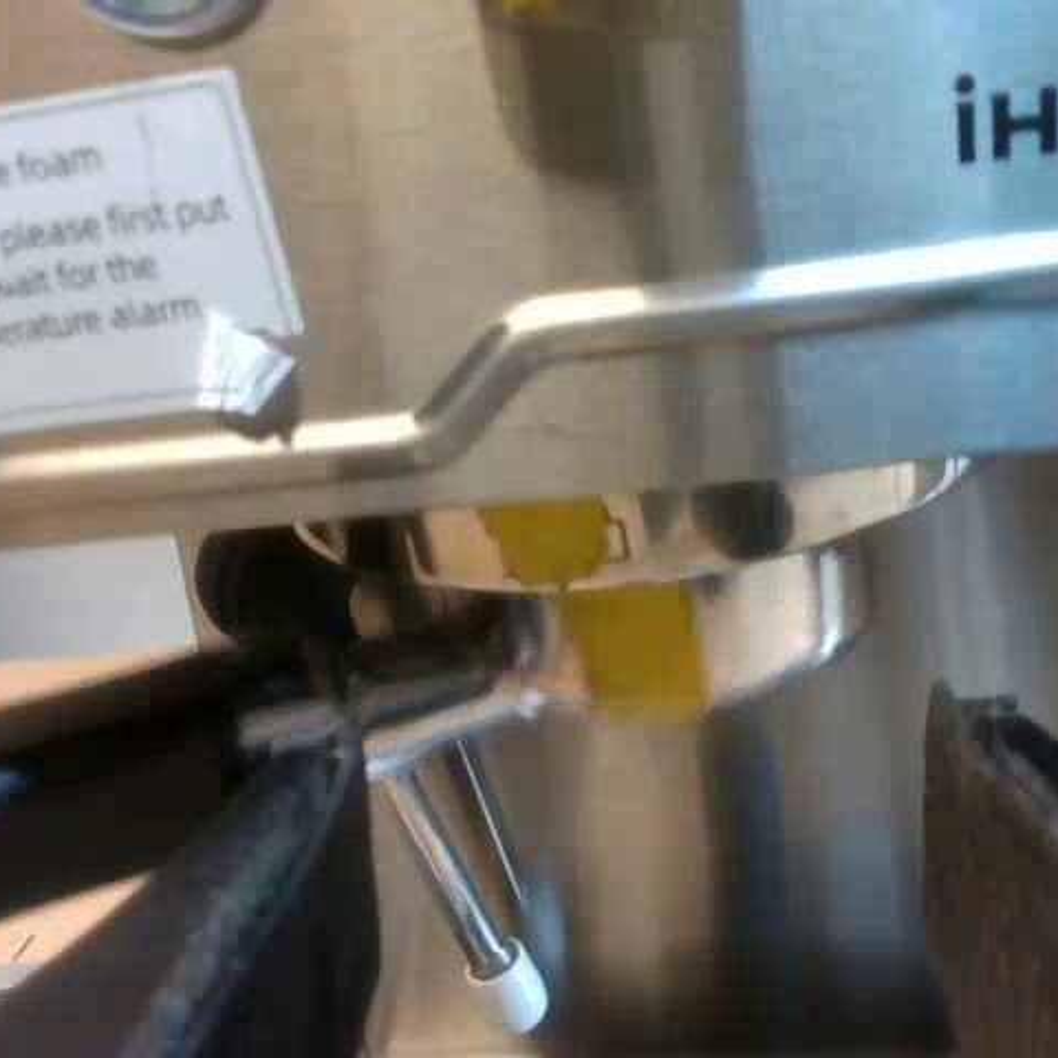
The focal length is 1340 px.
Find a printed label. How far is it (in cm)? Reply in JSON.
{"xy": [78, 243], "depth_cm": 11.3}
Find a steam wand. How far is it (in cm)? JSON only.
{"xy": [446, 871], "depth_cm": 25.2}
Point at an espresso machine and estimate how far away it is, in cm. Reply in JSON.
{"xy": [1006, 265], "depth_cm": 10.7}
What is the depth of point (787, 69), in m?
0.104
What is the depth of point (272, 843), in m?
0.097
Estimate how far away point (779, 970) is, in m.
0.264
